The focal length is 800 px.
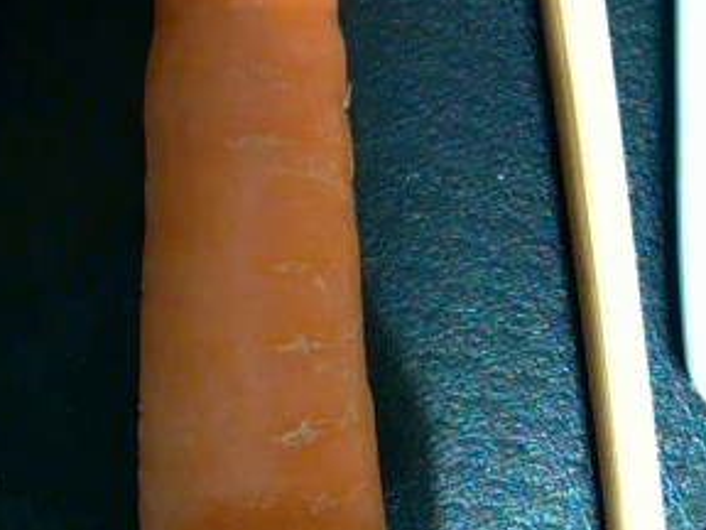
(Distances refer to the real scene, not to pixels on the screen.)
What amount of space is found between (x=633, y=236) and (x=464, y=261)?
2.3 cm

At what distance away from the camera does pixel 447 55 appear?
0.101 m

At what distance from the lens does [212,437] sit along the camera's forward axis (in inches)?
2.97

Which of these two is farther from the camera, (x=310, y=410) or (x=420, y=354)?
(x=420, y=354)

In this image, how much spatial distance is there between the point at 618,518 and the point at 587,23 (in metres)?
0.064

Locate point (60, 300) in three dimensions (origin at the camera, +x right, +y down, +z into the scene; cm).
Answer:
(-3.6, 0.4, 9.5)

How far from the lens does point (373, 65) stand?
0.100 metres

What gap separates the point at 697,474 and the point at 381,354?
0.160ft

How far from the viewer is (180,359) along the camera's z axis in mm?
77

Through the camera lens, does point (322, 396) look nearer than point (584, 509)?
Yes

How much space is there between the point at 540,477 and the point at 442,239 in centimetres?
3.5

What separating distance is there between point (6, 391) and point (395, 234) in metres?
0.052

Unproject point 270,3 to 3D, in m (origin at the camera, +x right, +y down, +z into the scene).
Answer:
(-0.008, -0.026, 0.081)

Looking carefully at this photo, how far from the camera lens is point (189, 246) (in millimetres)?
79

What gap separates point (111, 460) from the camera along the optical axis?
9.7cm

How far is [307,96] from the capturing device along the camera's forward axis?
0.269 ft

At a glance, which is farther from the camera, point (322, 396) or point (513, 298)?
point (513, 298)

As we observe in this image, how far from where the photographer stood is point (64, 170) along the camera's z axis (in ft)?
0.308

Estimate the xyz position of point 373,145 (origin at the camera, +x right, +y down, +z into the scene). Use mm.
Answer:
(2, -15, 101)

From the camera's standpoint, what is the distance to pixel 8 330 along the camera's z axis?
0.308 feet

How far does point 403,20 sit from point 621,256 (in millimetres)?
40
